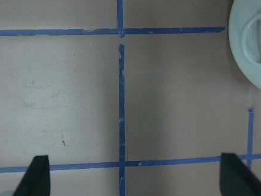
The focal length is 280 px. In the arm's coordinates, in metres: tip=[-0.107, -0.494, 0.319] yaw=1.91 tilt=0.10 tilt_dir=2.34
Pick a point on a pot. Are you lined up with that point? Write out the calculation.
Pot: pixel (253, 53)
Going straight down, the gripper lands at: (102, 80)
Offset right in the picture ~ 0.207 m
Offset up in the picture ~ 0.046 m
Picture right, in the arm's axes = (cos(yaw), sin(yaw)) = (cos(1.91), sin(1.91)) = (-0.333, 0.943)
Picture up, in the arm's axes = (-sin(yaw), cos(yaw)) = (-0.943, -0.333)
Move = offset right * picture right + offset up * picture up = 0.207 * (-0.333, 0.943) + 0.046 * (-0.943, -0.333) = (-0.112, 0.180) m
New position = tip + move = (-0.107, -0.494) + (-0.112, 0.180) = (-0.219, -0.314) m
Distance to move = sqrt((-0.112)**2 + 0.180**2) = 0.212 m
Lined up (within 0.02 m)? 0.212 >= 0.02, so no
